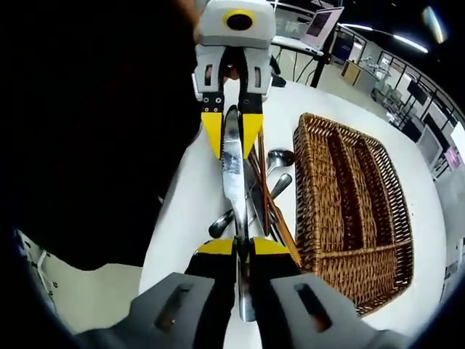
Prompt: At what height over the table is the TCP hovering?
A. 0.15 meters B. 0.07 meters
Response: B. 0.07 meters

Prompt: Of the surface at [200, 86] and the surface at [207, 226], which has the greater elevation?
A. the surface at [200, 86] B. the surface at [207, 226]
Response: A. the surface at [200, 86]

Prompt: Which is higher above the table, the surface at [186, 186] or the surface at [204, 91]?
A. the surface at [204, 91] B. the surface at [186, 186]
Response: A. the surface at [204, 91]

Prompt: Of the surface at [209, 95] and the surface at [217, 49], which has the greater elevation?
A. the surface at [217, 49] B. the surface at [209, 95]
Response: A. the surface at [217, 49]

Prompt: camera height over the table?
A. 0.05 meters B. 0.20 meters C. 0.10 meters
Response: B. 0.20 meters

